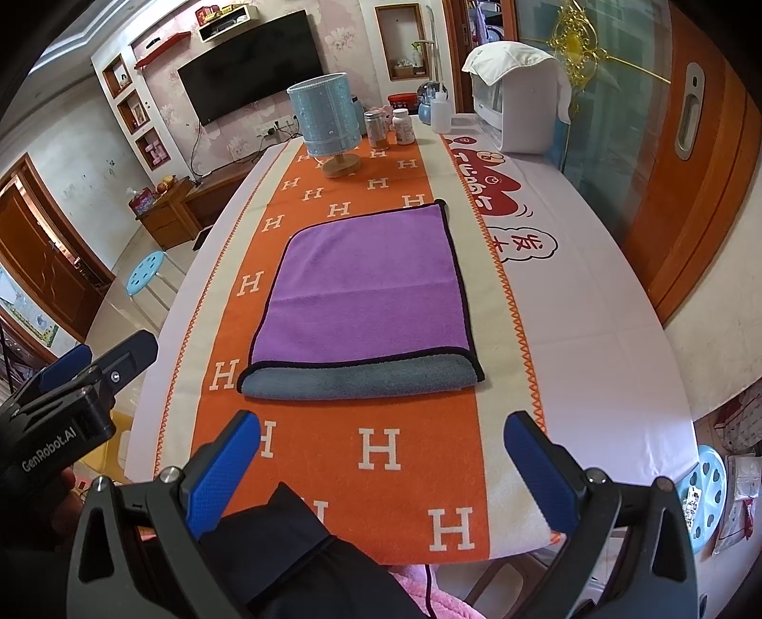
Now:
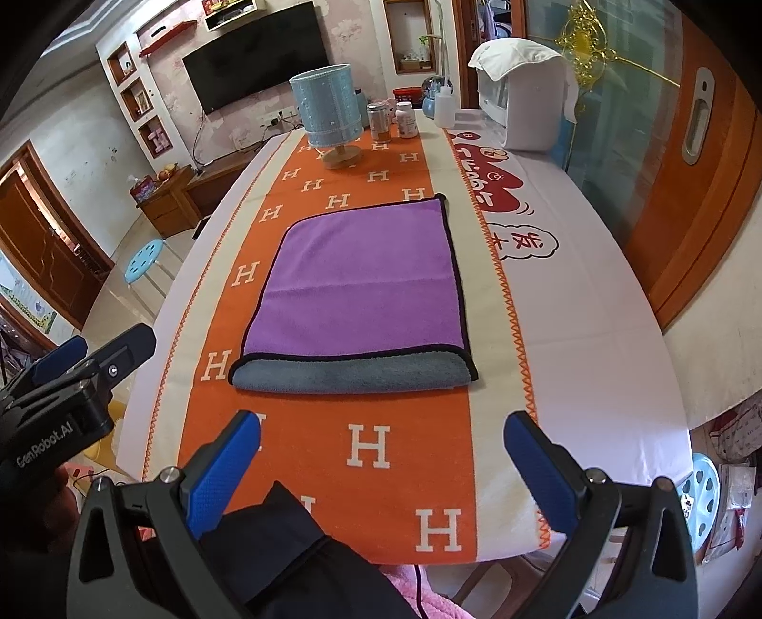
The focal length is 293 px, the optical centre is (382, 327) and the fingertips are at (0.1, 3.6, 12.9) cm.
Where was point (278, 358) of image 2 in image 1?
[286, 366]
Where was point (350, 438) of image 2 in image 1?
[361, 442]
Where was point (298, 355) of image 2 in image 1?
[307, 362]
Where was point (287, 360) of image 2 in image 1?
[296, 367]
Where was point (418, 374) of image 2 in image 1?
[426, 376]
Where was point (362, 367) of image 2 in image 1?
[371, 372]
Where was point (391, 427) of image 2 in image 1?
[401, 429]
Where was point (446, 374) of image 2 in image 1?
[453, 376]
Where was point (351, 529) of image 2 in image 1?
[364, 531]
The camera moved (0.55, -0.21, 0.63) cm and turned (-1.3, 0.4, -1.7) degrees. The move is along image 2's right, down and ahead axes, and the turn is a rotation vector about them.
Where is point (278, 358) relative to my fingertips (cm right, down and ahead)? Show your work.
Match in image 1: (286, 366)
Lens distortion: small
Corrected for the turn = (286, 366) rotated by (1.3, -0.4, 1.7) degrees = (283, 356)
Shift in x = 283 - 278 = 5 px, too small to triangulate
Estimated depth ≈ 34.0 cm
Right of the camera ≈ -12.7 cm
Down from the camera ≈ 3.8 cm
From the fingertips = (right, down, depth) - fingertips = (-12.7, 3.8, 34.0) - (0.1, 3.6, 12.9) = (-12.8, 0.2, 21.1) cm
Between the fingers? no
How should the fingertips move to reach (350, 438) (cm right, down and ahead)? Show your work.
Match in image 1: (361, 442)
Lens distortion: small
Corrected for the turn = (361, 442) rotated by (1.3, -0.4, 1.7) degrees = (356, 434)
Shift in x = 356 - 350 = 6 px, too small to triangulate
Estimated depth ≈ 29.3 cm
Right of the camera ≈ -3.4 cm
Down from the camera ≈ 11.7 cm
From the fingertips = (right, down, depth) - fingertips = (-3.4, 11.7, 29.3) - (0.1, 3.6, 12.9) = (-3.5, 8.1, 16.4) cm
Between the fingers? no
